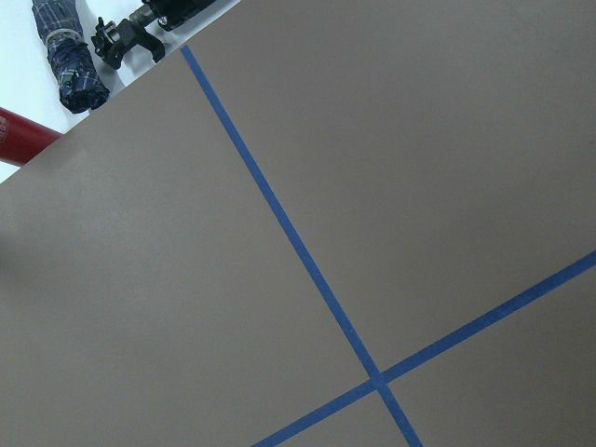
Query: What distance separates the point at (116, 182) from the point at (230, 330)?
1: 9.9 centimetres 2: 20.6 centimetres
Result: 2: 20.6 centimetres
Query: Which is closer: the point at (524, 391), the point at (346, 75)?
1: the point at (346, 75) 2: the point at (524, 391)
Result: 2: the point at (524, 391)
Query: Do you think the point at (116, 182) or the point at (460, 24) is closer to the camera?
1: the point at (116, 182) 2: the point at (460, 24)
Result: 2: the point at (460, 24)
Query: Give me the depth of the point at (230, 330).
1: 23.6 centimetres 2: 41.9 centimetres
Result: 2: 41.9 centimetres
